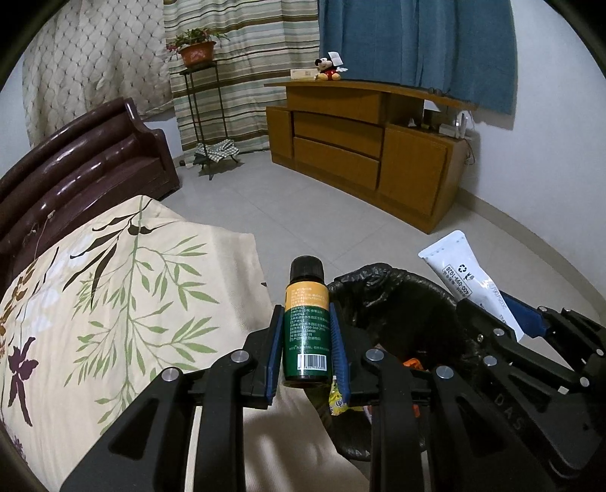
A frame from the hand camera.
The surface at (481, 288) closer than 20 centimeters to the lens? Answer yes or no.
yes

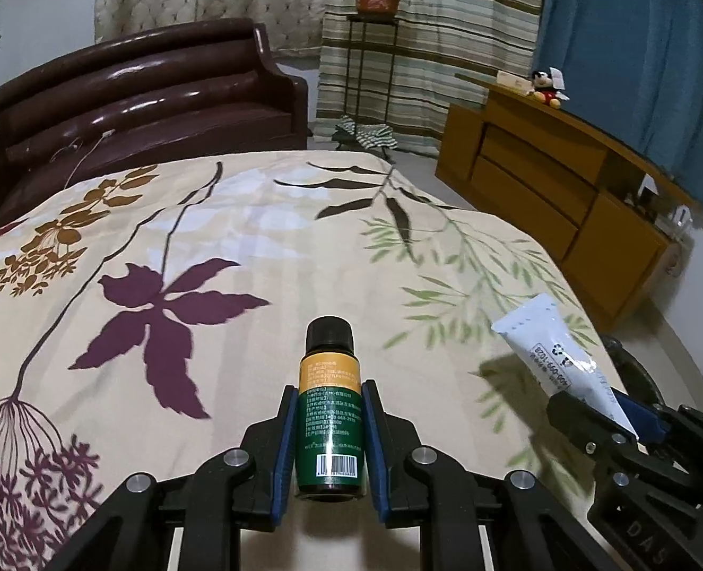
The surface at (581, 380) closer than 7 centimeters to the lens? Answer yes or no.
no

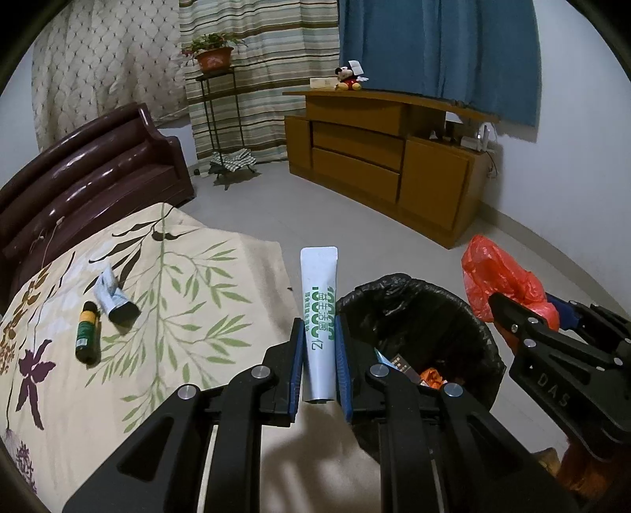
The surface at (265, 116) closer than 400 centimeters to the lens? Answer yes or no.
yes

